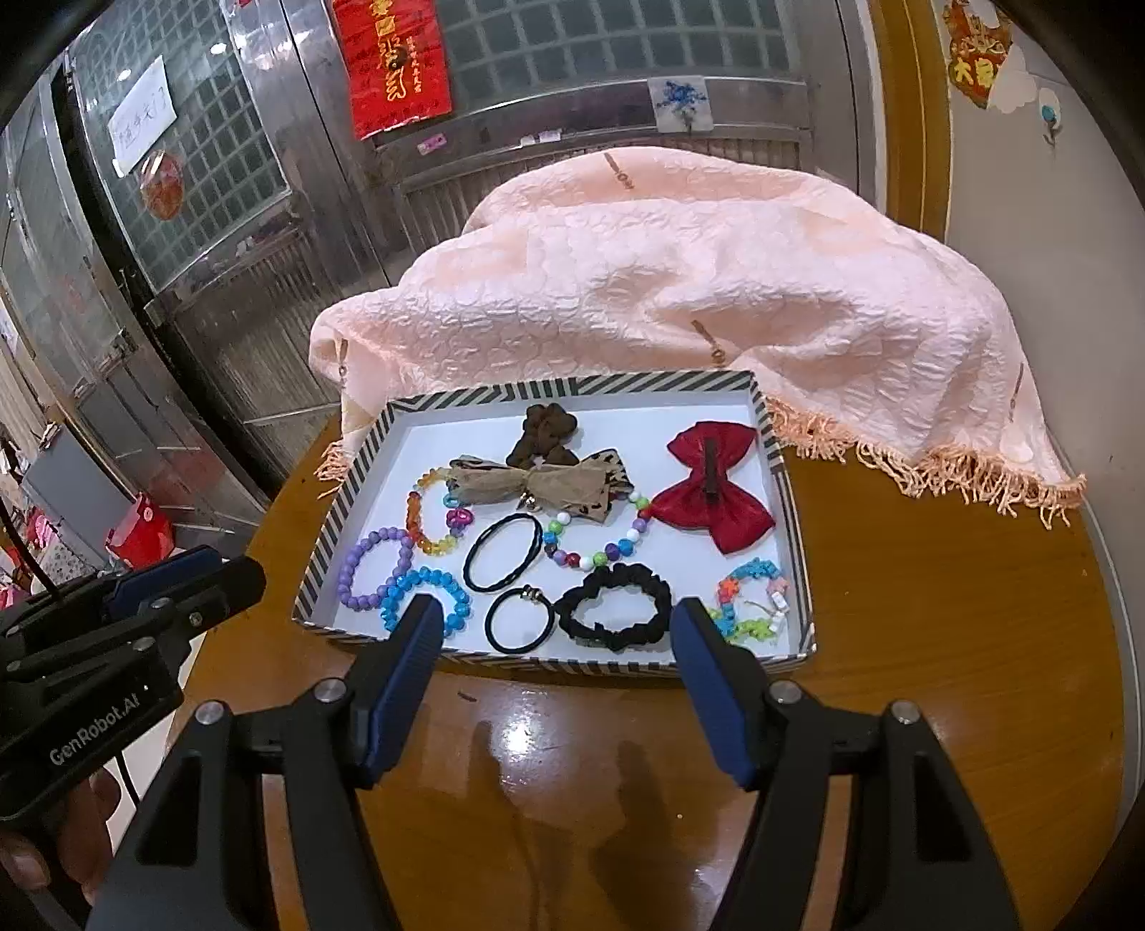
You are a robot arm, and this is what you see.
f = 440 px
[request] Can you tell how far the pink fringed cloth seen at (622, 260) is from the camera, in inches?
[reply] 13.8 in or so.
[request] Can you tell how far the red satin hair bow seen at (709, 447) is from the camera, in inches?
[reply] 11.7 in or so.
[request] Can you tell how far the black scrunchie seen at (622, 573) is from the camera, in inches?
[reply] 10.4 in or so.
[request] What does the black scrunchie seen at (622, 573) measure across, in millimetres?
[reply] It measures about 68 mm.
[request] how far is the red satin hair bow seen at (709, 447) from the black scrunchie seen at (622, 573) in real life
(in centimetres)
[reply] That's roughly 11.2 cm.
